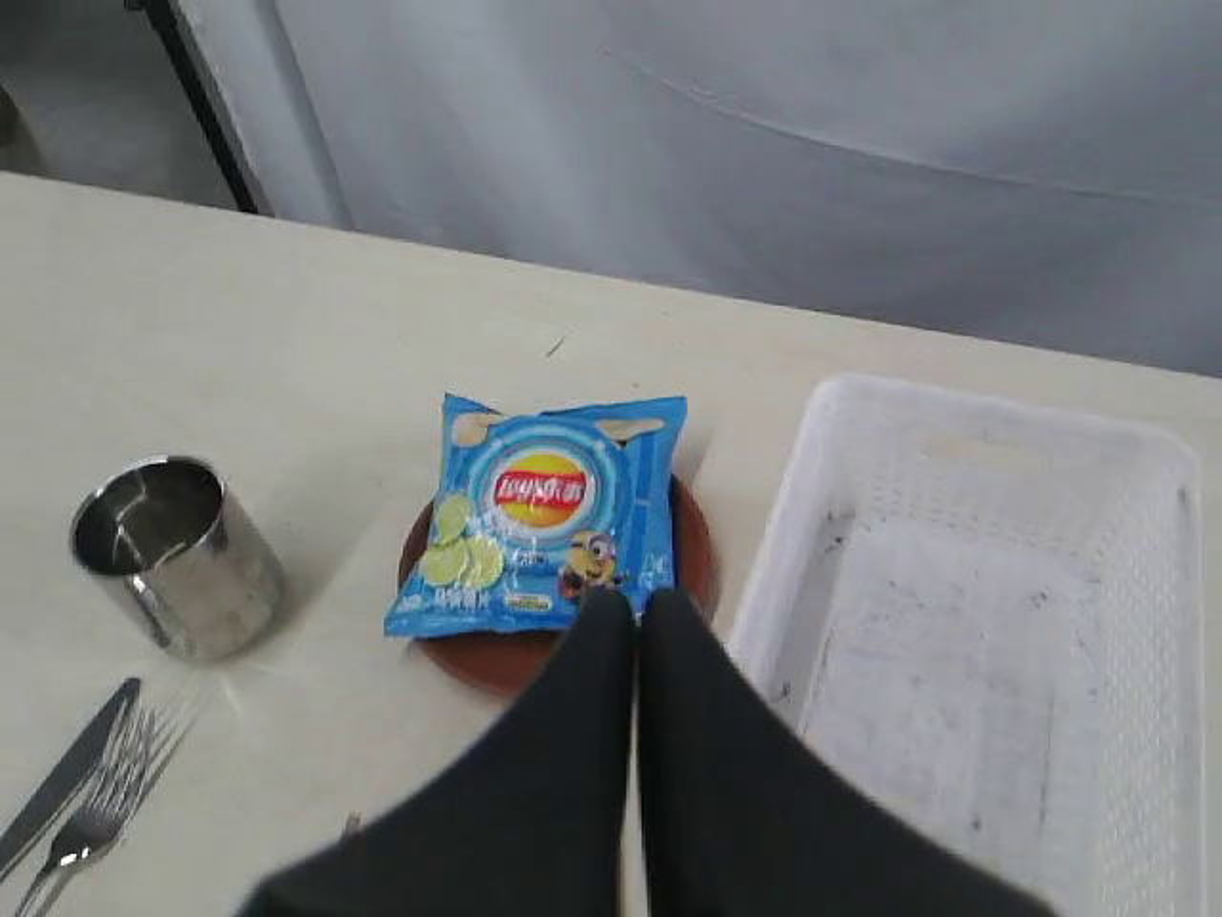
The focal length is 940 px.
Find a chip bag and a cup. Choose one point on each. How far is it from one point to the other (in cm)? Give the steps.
Chip bag: pixel (554, 501), depth ≈ 43.7 cm
Cup: pixel (205, 568), depth ≈ 40.8 cm
Gap in the image plane ≈ 15.1 cm
Depth gap = 43.7 − 40.8 = 2.9 cm
Distance = √(gap in the image plane² + depth gap²) = √(15.1² + 2.9²) = 15.4 cm
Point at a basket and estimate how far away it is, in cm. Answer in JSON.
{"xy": [969, 619], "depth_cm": 42.7}
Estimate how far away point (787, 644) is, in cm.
42.8
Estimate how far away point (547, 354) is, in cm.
57.2
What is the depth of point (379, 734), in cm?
41.9
